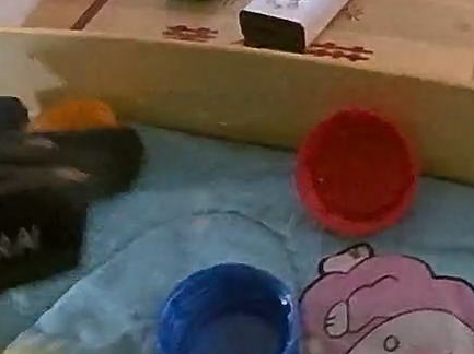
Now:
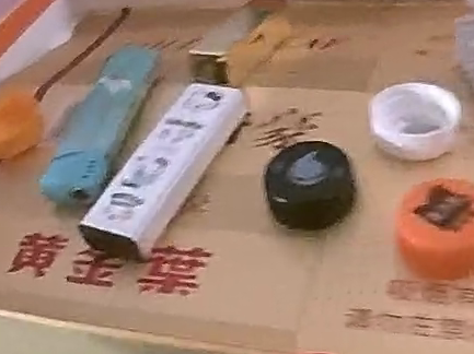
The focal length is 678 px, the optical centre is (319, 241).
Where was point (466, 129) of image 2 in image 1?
out of view
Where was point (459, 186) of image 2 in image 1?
out of view
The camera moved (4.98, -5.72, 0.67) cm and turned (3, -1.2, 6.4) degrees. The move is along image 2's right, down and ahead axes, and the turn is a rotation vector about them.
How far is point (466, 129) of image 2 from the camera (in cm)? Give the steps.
Same point in image 1: out of view, so can't triangulate
Estimated depth: about 23.7 cm
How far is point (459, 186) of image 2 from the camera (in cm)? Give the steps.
Same point in image 1: out of view, so can't triangulate
Estimated depth: about 20.2 cm
